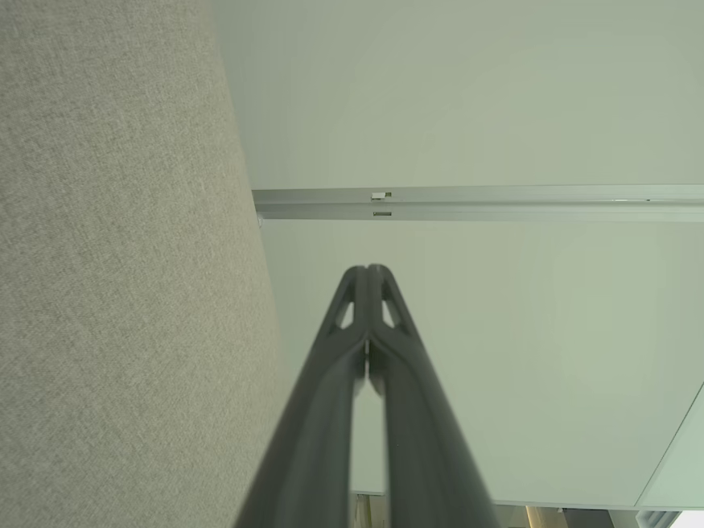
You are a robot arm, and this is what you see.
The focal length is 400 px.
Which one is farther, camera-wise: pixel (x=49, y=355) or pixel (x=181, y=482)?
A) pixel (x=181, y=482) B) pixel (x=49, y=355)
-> A) pixel (x=181, y=482)
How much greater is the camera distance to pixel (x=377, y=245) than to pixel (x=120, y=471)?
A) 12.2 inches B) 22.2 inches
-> B) 22.2 inches
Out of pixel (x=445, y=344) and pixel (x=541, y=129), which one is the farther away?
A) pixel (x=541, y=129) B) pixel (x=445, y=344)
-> B) pixel (x=445, y=344)
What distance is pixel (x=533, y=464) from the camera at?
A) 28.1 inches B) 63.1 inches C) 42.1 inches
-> C) 42.1 inches
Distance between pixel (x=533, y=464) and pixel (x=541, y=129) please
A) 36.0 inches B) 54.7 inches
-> A) 36.0 inches
